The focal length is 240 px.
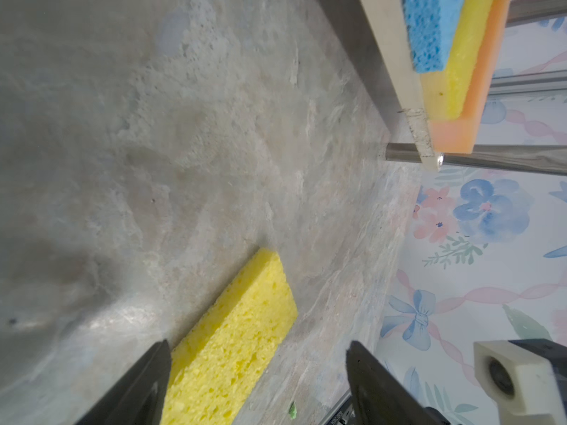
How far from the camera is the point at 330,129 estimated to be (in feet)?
0.73

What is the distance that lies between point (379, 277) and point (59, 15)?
541 millimetres

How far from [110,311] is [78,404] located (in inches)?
1.55

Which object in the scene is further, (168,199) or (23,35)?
(168,199)

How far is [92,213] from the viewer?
85 mm

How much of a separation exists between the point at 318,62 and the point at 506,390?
240 millimetres

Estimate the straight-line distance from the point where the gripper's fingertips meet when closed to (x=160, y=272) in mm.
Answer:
60

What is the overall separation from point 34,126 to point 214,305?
0.380 ft

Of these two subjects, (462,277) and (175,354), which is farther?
(462,277)

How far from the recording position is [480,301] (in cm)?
61.7

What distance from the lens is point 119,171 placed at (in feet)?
0.29

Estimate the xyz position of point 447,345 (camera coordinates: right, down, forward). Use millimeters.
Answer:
(402, 310, 634)

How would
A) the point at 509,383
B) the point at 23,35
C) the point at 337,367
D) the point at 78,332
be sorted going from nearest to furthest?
the point at 23,35
the point at 78,332
the point at 509,383
the point at 337,367

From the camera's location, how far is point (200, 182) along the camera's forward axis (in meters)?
0.12

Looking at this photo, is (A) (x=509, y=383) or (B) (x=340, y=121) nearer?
(A) (x=509, y=383)

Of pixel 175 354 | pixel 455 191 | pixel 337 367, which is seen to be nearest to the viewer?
pixel 175 354

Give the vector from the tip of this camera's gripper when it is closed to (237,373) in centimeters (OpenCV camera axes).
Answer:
(-2.0, 4.7, 6.2)

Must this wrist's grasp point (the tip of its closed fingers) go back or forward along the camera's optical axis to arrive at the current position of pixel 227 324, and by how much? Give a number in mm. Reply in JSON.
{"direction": "forward", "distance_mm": 45}

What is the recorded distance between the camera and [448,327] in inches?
25.17

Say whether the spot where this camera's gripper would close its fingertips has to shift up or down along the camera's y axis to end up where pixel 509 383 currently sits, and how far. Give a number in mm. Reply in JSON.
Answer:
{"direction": "down", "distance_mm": 45}

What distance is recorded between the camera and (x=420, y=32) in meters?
0.13

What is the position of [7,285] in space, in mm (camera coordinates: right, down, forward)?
(-92, 23, 69)

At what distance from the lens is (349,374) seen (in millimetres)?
93

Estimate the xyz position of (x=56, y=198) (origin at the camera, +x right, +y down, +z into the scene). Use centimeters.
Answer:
(-8.0, -0.5, 7.5)

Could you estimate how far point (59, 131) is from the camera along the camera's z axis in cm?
7.2

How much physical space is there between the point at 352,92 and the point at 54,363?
27.6 centimetres

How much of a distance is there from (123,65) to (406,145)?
0.35m
